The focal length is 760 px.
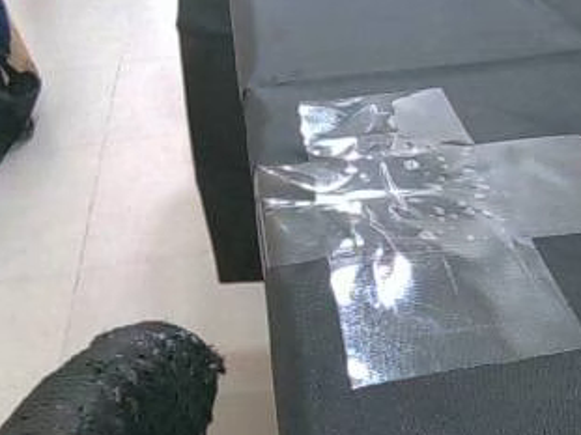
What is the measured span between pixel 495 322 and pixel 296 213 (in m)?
0.079

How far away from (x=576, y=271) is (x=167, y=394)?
0.144m

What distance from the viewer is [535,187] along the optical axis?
23.9 centimetres

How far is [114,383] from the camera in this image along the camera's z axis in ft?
0.266

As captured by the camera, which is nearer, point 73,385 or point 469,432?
point 73,385

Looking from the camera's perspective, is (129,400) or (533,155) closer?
(129,400)

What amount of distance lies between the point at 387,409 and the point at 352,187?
0.100 meters

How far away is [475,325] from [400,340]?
0.019 metres

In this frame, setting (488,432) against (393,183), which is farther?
(393,183)

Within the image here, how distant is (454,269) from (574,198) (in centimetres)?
5.2

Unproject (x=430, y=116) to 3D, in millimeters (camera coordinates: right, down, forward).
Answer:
(53, -38, 289)

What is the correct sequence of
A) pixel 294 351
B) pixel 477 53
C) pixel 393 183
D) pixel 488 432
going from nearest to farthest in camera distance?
1. pixel 488 432
2. pixel 294 351
3. pixel 393 183
4. pixel 477 53

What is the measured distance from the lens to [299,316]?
200 millimetres

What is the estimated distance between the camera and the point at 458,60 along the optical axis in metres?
0.333

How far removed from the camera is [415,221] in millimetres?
230

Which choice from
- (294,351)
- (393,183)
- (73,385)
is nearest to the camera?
(73,385)

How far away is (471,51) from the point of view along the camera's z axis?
1.114 feet

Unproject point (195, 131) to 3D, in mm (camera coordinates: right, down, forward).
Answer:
(-117, -106, 994)

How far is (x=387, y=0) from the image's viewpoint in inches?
15.92

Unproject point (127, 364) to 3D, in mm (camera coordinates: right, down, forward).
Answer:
(-17, 16, 85)

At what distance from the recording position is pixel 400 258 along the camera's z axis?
215 millimetres

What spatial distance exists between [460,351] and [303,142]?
0.409 feet

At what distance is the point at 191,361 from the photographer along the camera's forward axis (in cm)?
9.9
